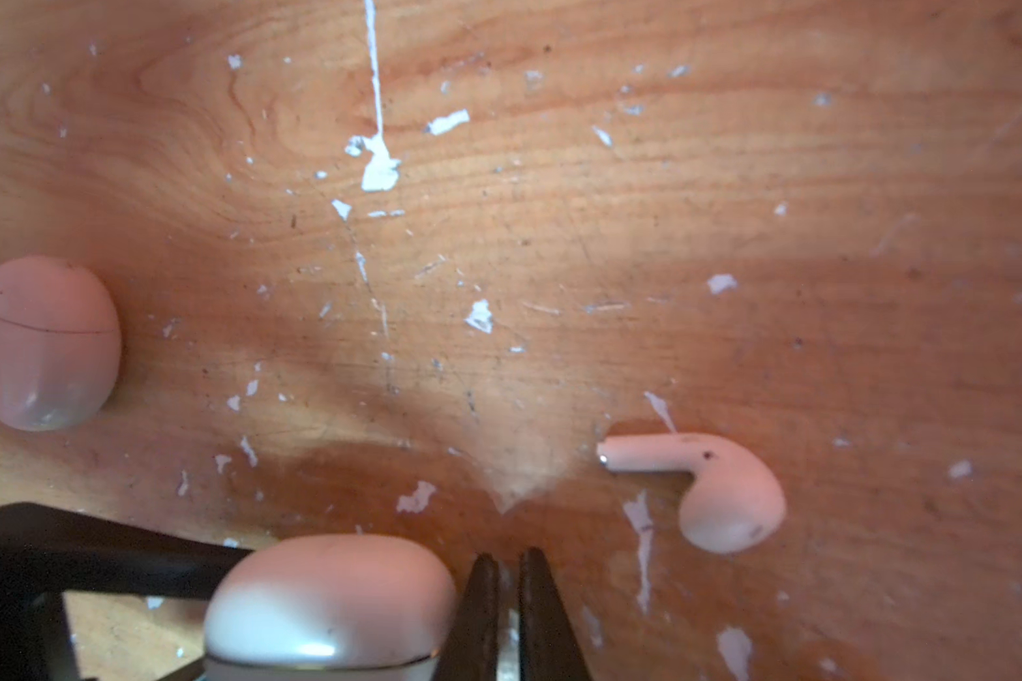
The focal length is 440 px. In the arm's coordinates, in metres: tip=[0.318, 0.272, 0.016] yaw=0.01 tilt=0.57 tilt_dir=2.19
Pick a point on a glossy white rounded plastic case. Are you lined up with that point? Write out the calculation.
Glossy white rounded plastic case: pixel (331, 596)
Where the gripper would land: (519, 568)
Error right in the picture ≈ -0.028 m
Error up in the picture ≈ 0.003 m
Picture right, in the arm's axes = (cos(yaw), sin(yaw)) = (cos(0.01), sin(0.01)) = (1.000, 0.010)
Picture up, in the arm's axes = (-sin(yaw), cos(yaw)) = (-0.010, 1.000)
Move = error right × picture right + error up × picture up = -0.028 × (1.000, 0.010) + 0.003 × (-0.010, 1.000) = (-0.028, 0.003) m
New position = tip + move = (0.318, 0.272) + (-0.028, 0.003) = (0.290, 0.275) m
Distance to move = √((-0.028)² + 0.003²) = 0.028 m
Lined up (within 0.02 m)? 0.028 ≥ 0.02, so no
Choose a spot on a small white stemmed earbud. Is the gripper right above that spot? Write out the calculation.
Small white stemmed earbud: pixel (711, 488)
Where the gripper would land: (519, 568)
Error right in the picture ≈ 0.038 m
Error up in the picture ≈ 0.026 m
Picture right, in the arm's axes = (cos(yaw), sin(yaw)) = (cos(0.01), sin(0.01)) = (1.000, 0.010)
Picture up, in the arm's axes = (-sin(yaw), cos(yaw)) = (-0.010, 1.000)
Move = error right × picture right + error up × picture up = 0.038 × (1.000, 0.010) + 0.026 × (-0.010, 1.000) = (0.038, 0.026) m
New position = tip + move = (0.318, 0.272) + (0.038, 0.026) = (0.356, 0.298) m
Distance to move = √(0.038² + 0.026²) = 0.046 m
Lined up (within 0.02 m)? 0.046 ≥ 0.02, so no
